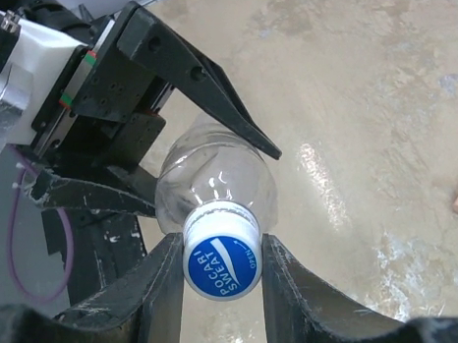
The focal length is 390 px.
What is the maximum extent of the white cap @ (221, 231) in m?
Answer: around 0.039 m
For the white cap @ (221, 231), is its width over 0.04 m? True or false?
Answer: false
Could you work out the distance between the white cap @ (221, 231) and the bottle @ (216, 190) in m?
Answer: around 0.039 m
